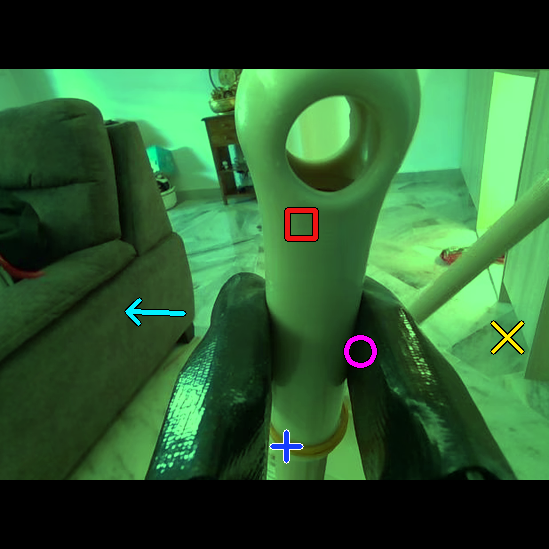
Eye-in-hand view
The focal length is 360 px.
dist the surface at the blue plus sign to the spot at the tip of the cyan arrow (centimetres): 96
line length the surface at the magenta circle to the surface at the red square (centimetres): 3
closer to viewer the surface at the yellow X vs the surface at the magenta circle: surface at the magenta circle
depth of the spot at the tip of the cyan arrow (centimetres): 97
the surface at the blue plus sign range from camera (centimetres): 10
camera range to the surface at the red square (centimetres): 7
